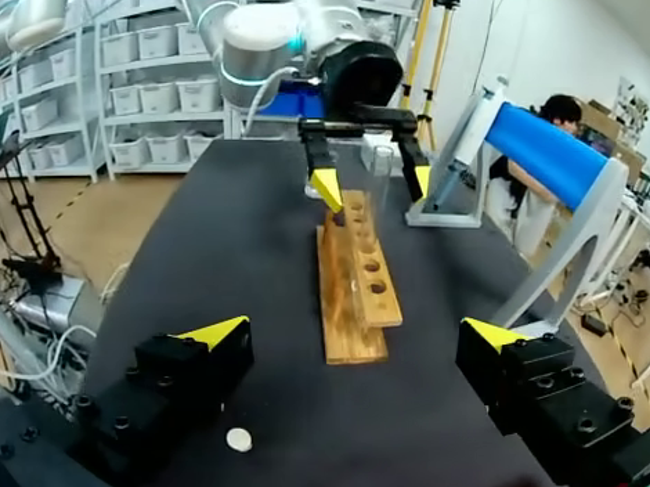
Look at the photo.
Question: What is the depth value of the spot at pixel column 574, row 68? Use meters.
Answer: Approximately 1.87m

Question: What is the depth value of the spot at pixel column 253, row 98? Use meters.
Answer: Approximately 0.40m

Question: What is the depth value of the spot at pixel column 436, row 401? Use meters.
Answer: Approximately 0.27m

Question: What is the depth value of the spot at pixel column 163, row 173? Use meters.
Answer: Approximately 2.16m

Question: What is the depth value of the spot at pixel column 419, row 242? Use meters.
Answer: Approximately 0.49m

